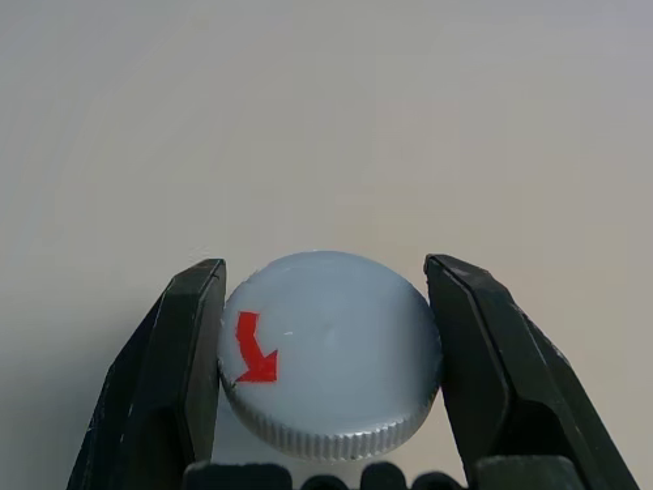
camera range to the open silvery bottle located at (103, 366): Can't see any open silvery bottle
